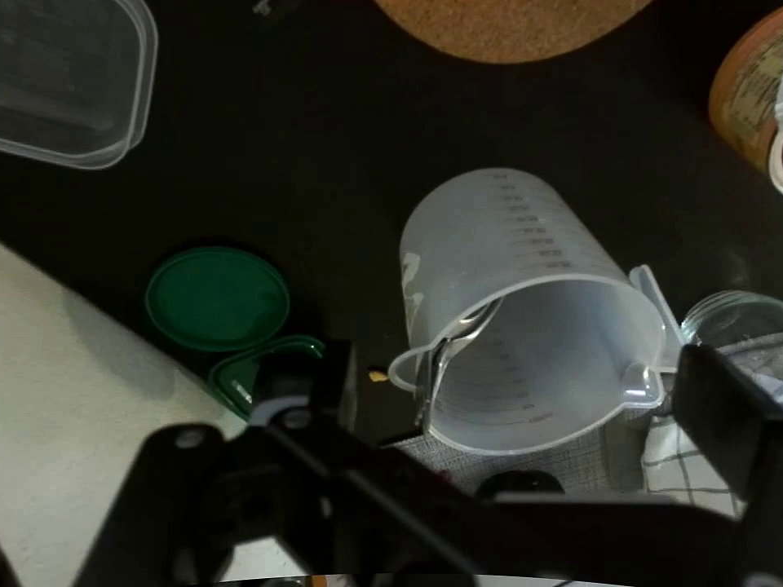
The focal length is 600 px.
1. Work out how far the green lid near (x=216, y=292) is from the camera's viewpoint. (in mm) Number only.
371
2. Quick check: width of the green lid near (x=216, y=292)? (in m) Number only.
0.086
